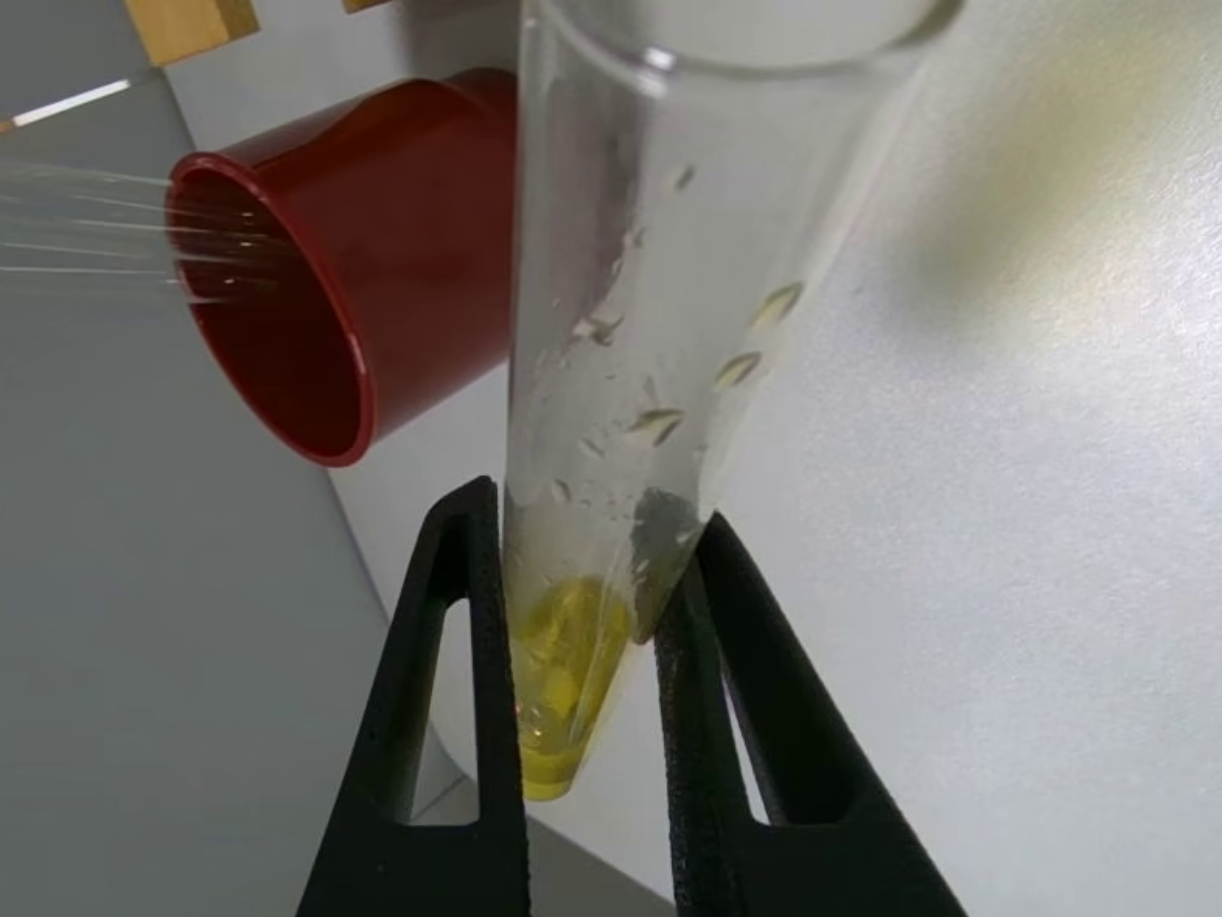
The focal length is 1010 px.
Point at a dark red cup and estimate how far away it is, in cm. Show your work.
Location: (367, 191)
Endpoints: (324, 110), (426, 407)
Apparent span = sqrt((426 - 324)^2 + (407 - 110)^2) = 314 px
True span ≈ 7.3 cm
Distance = focal length * true span / apparent span = 1010 * 7.3 / 314 = 23.5 cm
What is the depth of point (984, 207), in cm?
19.7
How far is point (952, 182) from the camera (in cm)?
19.9
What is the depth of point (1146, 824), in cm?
25.0
